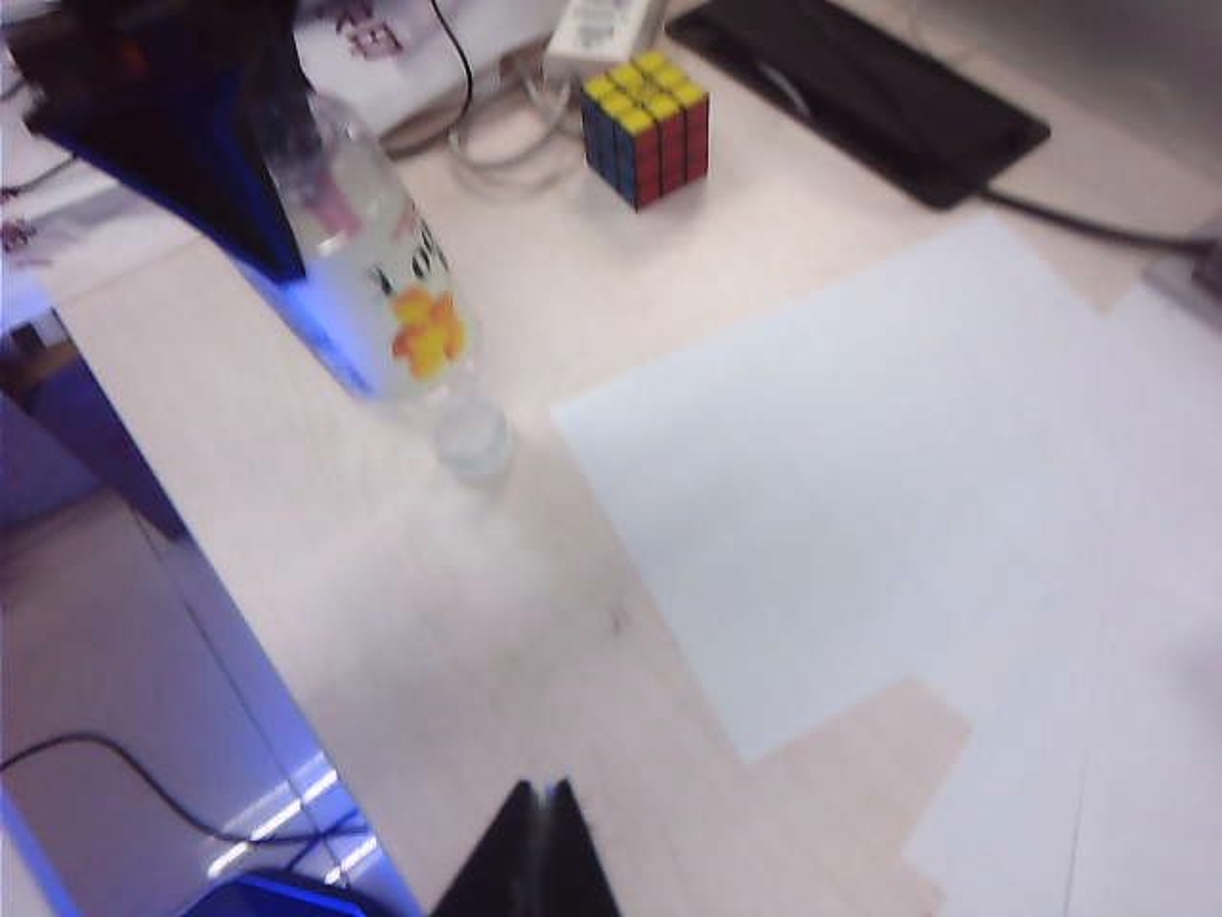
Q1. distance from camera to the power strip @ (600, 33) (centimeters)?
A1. Its depth is about 58.2 cm.

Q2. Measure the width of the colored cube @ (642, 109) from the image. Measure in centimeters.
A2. roughly 8.7 cm

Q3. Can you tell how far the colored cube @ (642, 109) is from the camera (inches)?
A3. Estimated at 20.3 in.

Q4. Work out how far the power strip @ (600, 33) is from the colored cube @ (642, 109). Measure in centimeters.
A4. They're about 10.5 cm apart.

